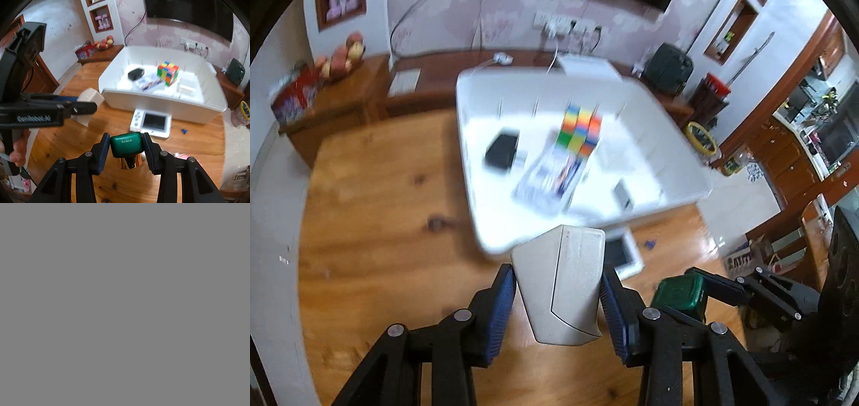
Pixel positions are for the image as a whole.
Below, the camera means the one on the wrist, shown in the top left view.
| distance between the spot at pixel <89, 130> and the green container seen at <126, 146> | 17.8 cm |
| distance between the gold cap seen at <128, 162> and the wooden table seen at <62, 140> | 24.0 cm |
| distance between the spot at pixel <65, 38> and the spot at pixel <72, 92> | 204.1 cm |
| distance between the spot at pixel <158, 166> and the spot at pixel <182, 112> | 15.4 cm |
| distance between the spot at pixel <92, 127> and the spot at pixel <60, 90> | 176.2 cm |
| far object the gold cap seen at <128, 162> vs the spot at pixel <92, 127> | The spot at pixel <92, 127> |
